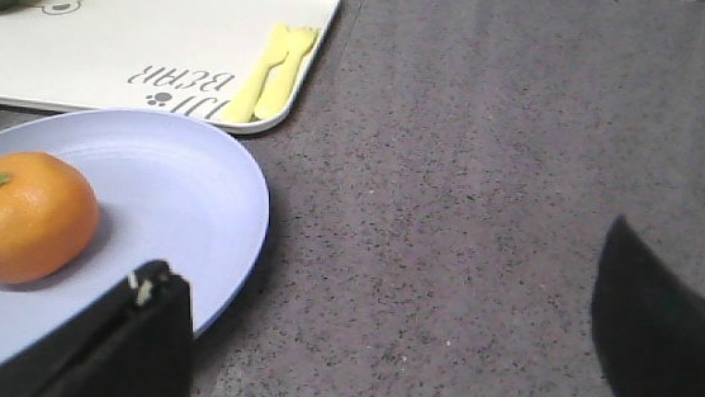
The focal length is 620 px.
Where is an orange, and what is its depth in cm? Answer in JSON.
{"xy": [37, 212], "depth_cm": 33.3}
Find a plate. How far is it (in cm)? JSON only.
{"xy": [180, 188], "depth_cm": 41.7}
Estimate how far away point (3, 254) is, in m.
0.325
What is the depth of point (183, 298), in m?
0.114
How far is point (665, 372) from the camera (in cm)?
9.0
